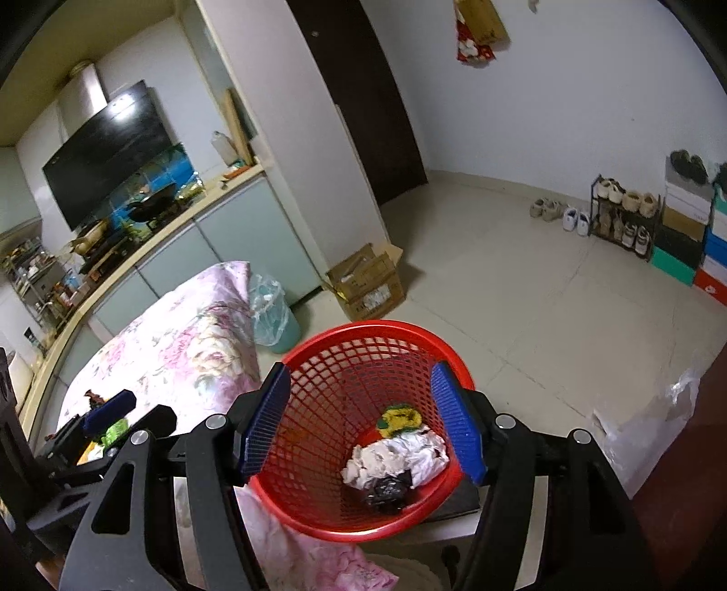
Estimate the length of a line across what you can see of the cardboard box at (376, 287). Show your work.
Physical span ~ 29.8 cm
Endpoints: (353, 254), (391, 309)
Span in the image = sqrt((391 - 353)**2 + (309 - 254)**2) = 67 px
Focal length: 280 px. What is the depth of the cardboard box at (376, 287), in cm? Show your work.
Distance = focal length * physical span / span in the image = 280 * 29.8 / 67 = 124.5 cm
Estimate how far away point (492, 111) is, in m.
1.36
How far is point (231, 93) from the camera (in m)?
0.86
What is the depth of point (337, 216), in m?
1.12
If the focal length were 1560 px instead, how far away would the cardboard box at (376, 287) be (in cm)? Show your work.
Distance = focal length * physical span / span in the image = 1560 * 29.8 / 67 = 693.9 cm
